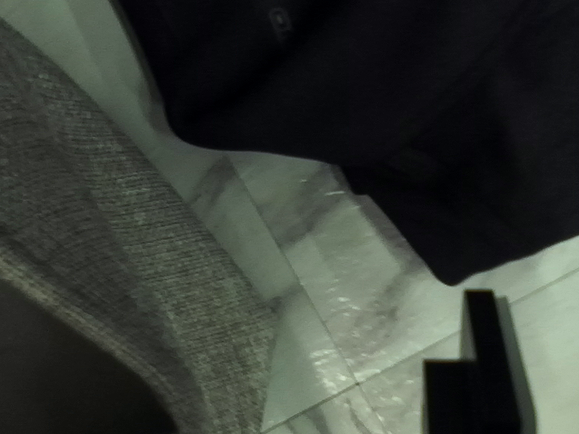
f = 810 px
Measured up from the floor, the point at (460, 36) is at 1.8 inches.
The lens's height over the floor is 11.2 inches.
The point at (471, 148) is 1.1 inches above the floor.
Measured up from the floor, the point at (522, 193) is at 1.1 inches.
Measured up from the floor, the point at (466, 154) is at 1.1 inches.
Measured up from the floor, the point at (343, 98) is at 1.5 inches.
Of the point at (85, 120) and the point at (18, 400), the point at (85, 120) is higher.
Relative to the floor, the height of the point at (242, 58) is 1.0 inches.
